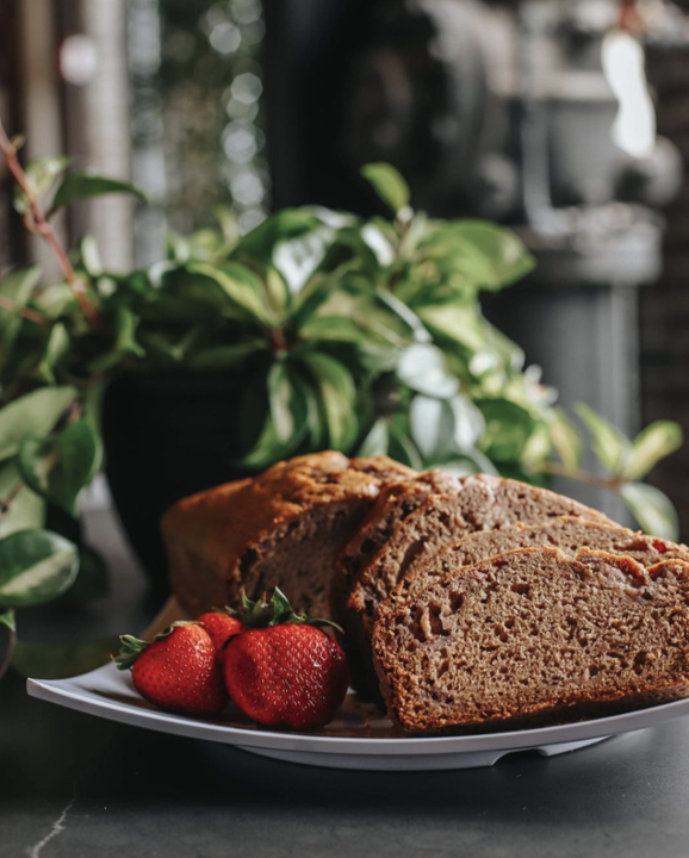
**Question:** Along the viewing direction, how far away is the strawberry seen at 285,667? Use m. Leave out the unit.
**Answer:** 0.494

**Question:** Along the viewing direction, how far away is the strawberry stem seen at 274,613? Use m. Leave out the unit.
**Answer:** 0.515

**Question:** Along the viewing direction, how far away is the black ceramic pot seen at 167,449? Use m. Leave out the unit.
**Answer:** 0.695

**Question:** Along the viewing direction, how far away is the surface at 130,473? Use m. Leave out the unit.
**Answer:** 0.709

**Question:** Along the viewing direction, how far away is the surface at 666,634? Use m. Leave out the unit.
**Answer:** 0.489

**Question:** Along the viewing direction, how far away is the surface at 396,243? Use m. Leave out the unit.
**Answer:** 0.744

